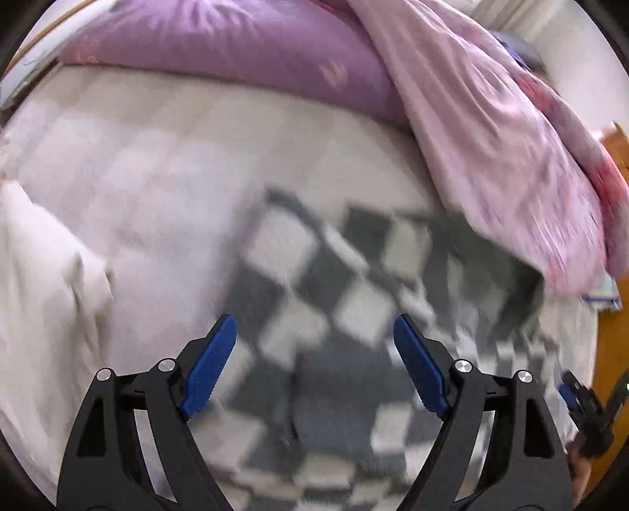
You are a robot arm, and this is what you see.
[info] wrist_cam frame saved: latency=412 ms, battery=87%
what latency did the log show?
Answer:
412 ms
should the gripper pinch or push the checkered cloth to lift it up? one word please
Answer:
pinch
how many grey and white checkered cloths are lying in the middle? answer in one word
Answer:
one
The spot at pixel (496, 294) to the bed at (137, 157), how far?
Answer:
490 millimeters
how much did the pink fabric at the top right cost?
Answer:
i can't tell its price from a photo.
